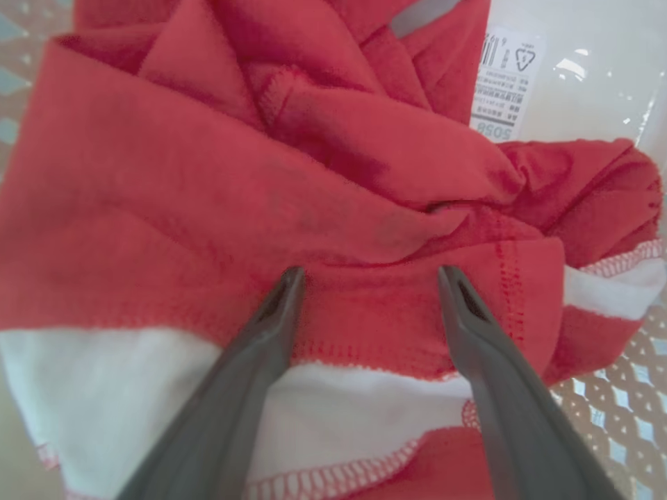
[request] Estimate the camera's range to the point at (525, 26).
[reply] 134mm
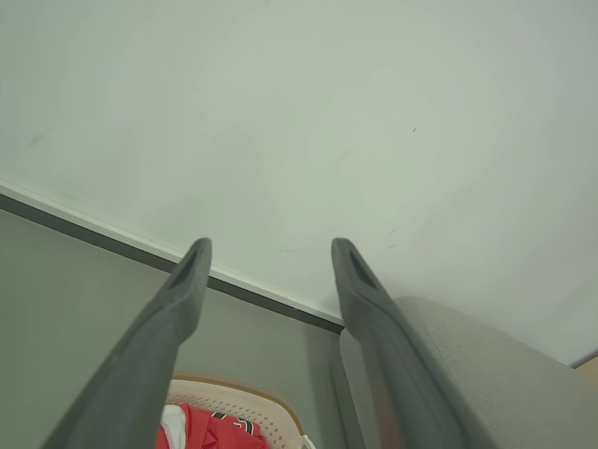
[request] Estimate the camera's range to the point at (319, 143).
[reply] 608mm
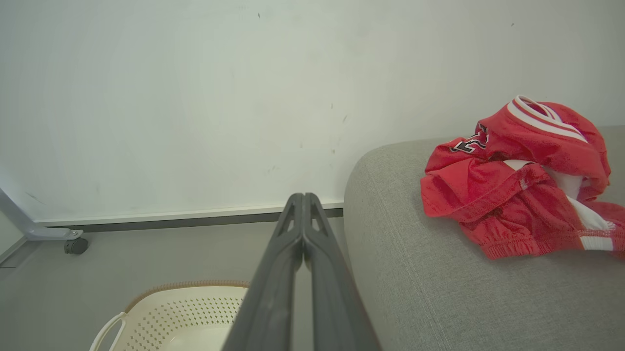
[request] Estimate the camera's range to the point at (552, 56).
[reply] 518mm
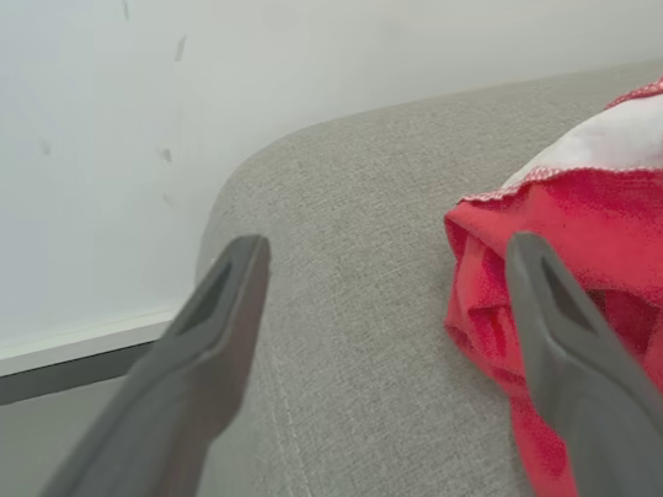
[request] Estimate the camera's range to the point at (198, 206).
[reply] 568mm
